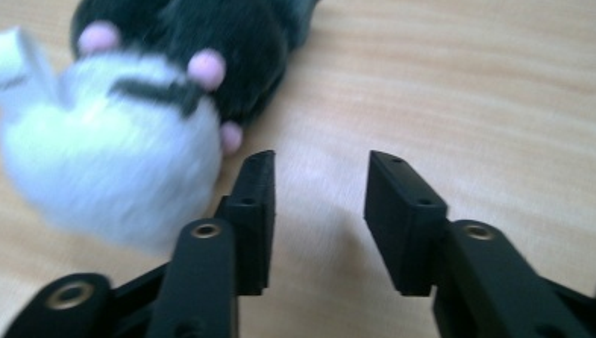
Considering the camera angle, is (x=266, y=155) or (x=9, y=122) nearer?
(x=9, y=122)

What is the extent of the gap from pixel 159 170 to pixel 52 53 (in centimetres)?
11.6

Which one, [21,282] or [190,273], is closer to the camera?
[190,273]

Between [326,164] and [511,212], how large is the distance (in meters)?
0.07

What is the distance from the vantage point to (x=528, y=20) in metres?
0.17

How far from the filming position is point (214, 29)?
96 millimetres

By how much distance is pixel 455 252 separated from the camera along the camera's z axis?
0.210 feet

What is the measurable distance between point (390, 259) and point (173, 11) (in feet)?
0.30

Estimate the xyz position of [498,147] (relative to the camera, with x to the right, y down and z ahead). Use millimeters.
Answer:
(83, -9, 136)

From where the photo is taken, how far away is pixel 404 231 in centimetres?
7.4

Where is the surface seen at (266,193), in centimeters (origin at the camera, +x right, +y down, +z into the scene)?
(-0.8, 0.6, 8.0)

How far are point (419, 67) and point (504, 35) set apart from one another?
5.2 centimetres

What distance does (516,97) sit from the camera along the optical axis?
0.485 feet

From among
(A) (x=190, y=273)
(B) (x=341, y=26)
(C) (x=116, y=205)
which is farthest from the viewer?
(B) (x=341, y=26)

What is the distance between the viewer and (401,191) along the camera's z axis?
0.251ft

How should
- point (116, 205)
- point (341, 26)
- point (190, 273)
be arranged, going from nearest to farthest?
point (190, 273), point (116, 205), point (341, 26)

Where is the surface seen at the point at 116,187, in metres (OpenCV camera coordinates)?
(-0.042, 0.004, 0.076)

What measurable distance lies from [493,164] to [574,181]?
0.104 feet

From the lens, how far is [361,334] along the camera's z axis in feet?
0.34

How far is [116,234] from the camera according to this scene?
3.24 inches

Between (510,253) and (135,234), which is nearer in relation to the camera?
(510,253)

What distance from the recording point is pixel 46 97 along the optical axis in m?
0.07

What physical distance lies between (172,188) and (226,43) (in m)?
0.05
